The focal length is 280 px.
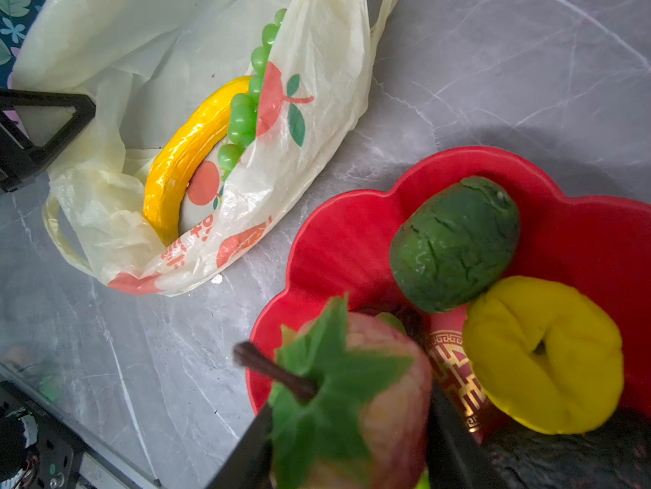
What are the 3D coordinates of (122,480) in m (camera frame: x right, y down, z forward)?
(-0.204, 0.224, 0.316)

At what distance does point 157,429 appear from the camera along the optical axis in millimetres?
302

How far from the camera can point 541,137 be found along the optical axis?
0.168m

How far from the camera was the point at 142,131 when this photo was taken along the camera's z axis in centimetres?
35.8

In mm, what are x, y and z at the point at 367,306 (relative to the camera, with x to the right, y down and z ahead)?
(32, 41, 201)

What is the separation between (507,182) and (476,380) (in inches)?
4.61

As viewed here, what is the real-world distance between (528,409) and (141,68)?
45.1 centimetres

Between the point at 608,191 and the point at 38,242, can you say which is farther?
the point at 38,242

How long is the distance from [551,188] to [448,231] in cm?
5.3

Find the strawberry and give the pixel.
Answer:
[390, 364]

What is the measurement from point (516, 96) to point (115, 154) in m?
0.373

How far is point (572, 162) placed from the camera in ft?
0.523

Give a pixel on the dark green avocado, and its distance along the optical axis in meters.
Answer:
[453,244], 0.126 meters

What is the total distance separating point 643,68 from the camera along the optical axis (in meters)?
0.146

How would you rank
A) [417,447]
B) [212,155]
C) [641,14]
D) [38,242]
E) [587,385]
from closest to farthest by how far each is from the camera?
[417,447] < [587,385] < [641,14] < [212,155] < [38,242]

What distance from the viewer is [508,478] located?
0.125 metres

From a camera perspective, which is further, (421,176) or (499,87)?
(499,87)

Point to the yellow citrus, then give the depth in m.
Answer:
(543, 356), 0.109 m

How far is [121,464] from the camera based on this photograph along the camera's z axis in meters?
0.319

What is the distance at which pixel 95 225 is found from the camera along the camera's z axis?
0.954 ft
